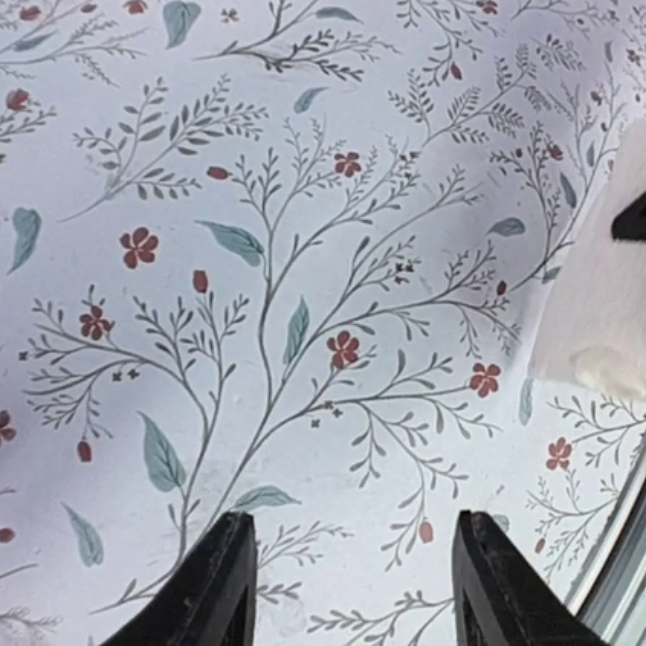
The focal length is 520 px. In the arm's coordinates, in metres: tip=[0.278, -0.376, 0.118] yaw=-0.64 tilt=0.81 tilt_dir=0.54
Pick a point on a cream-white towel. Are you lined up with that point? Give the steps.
Cream-white towel: at (625, 309)
Where the gripper would land if it went straight down: (252, 478)
Offset right in the image ≈ 0.114 m
Offset up in the image ≈ 0.059 m
Image right, in the arm's axes = (cos(yaw), sin(yaw)) = (cos(-0.64), sin(-0.64)) = (0.802, -0.597)
Image up, in the arm's axes = (-sin(yaw), cos(yaw)) = (0.597, 0.802)
Move = offset right · image right + offset up · image up = 0.114 · (0.802, -0.597) + 0.059 · (0.597, 0.802) = (0.127, -0.021) m
Target = tip + move = (0.278, -0.376) + (0.127, -0.021) = (0.405, -0.397) m
Length of the move = √(0.127² + (-0.021)²) = 0.129 m
Lined up (within 0.02 m)? 0.129 ≥ 0.02, so no
